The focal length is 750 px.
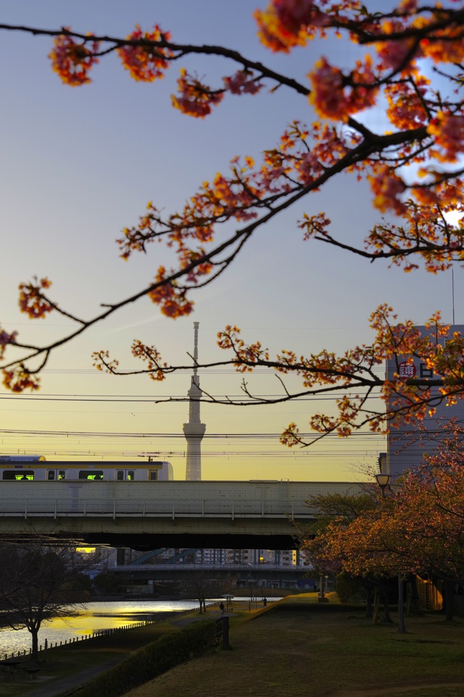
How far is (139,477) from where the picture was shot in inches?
2039

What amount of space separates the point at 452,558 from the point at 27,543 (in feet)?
130

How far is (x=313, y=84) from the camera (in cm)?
502

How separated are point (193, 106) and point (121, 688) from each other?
20368mm

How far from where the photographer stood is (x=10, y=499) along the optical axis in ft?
151

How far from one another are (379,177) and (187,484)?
42.1 m

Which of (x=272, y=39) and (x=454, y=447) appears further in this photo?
(x=454, y=447)

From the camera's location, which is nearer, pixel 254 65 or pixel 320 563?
pixel 254 65

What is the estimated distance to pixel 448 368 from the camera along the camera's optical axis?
35.7ft

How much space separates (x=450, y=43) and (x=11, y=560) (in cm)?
4987

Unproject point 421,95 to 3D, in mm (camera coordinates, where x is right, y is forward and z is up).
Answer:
(1680, 6625, 2246)

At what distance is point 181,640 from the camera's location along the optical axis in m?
23.1

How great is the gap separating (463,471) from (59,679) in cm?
2021

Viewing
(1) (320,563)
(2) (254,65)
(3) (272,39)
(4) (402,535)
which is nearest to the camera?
(3) (272,39)

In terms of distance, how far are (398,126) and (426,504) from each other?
19475 mm

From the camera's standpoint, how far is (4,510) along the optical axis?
45.8 metres

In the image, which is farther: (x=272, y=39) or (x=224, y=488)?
(x=224, y=488)

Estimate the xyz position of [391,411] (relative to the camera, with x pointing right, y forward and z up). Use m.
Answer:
(2.21, 10.40, -0.88)

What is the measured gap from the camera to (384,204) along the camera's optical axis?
535cm

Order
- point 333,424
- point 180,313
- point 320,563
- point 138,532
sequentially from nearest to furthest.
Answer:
point 180,313 < point 333,424 < point 320,563 < point 138,532

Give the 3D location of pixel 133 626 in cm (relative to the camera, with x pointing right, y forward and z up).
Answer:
(-824, 6284, -2327)

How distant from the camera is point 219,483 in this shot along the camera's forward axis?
46295 mm

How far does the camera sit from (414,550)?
21.1 metres
